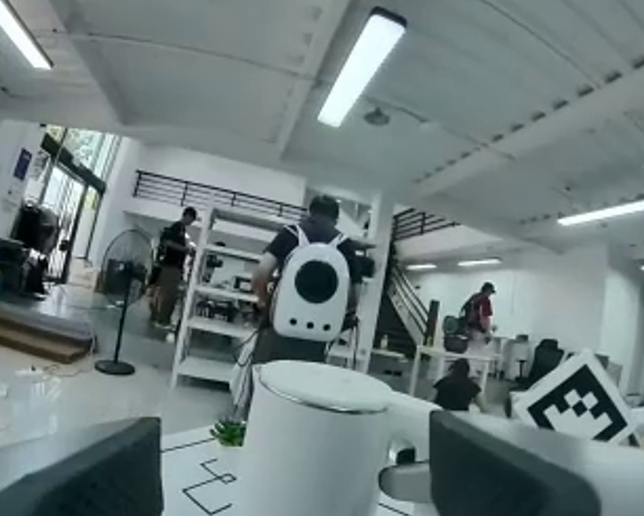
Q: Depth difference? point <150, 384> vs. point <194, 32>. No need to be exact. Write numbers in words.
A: two feet
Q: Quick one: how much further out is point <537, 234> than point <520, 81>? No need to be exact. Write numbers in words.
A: eight feet
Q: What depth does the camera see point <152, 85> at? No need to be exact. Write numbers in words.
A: nine feet
